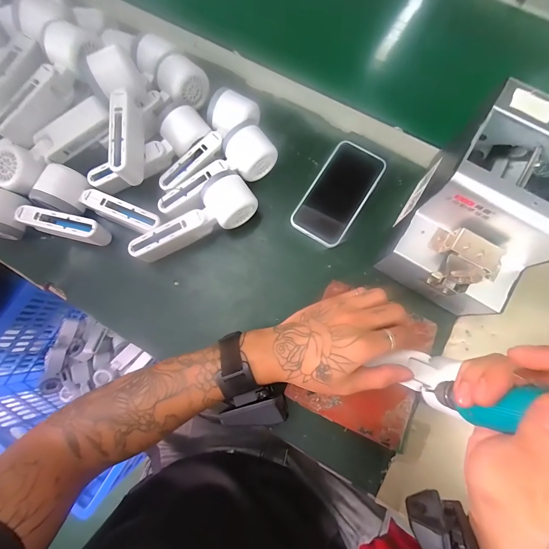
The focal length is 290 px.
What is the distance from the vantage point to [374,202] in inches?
15.68

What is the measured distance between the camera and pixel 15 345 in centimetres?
73.9

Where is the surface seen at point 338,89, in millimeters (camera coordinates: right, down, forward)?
(316, -913, 1438)

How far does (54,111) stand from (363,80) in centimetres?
149.8

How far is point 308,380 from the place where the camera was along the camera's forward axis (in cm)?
28.2

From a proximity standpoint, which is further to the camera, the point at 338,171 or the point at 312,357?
the point at 338,171

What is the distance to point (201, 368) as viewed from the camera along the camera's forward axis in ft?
0.96

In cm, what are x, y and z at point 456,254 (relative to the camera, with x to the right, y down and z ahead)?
(17.8, -2.0, 28.4)

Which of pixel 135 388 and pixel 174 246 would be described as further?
pixel 174 246

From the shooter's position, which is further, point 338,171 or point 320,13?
point 320,13

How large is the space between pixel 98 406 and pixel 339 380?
0.769ft

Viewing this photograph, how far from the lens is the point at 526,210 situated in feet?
0.81

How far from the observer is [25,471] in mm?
242

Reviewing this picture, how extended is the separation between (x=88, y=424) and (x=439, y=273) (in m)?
0.38

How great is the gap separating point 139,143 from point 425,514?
0.47 meters

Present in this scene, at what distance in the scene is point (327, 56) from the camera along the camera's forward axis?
1308 millimetres

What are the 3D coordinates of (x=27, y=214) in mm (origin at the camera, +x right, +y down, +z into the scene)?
(-298, -72, 352)

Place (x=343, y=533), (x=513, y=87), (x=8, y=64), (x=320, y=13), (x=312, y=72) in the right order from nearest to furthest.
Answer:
1. (x=513, y=87)
2. (x=8, y=64)
3. (x=343, y=533)
4. (x=320, y=13)
5. (x=312, y=72)

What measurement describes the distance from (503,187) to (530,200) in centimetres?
2.4

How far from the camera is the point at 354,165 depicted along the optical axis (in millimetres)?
400

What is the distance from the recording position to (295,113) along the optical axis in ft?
1.39

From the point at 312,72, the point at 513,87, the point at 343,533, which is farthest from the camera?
the point at 312,72

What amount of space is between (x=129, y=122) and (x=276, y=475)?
510 millimetres
